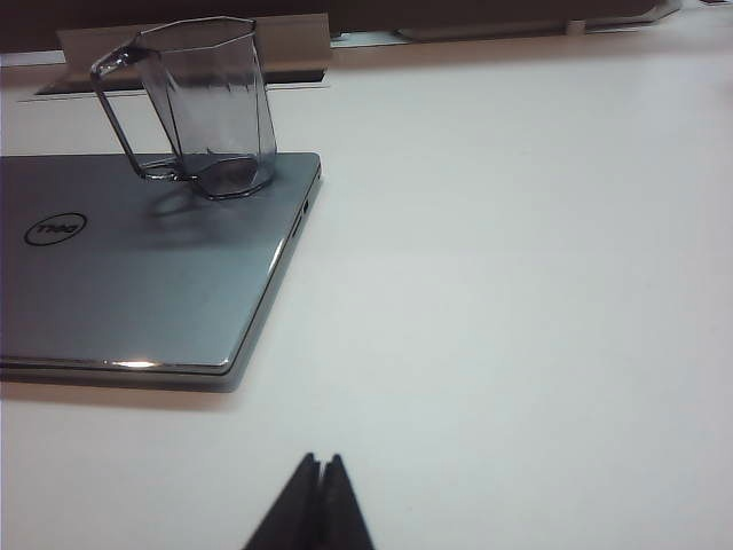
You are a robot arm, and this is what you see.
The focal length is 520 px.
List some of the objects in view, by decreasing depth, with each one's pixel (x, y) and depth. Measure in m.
1. clear glass mug: [203, 79], 0.321 m
2. gray Dell laptop: [110, 275], 0.313 m

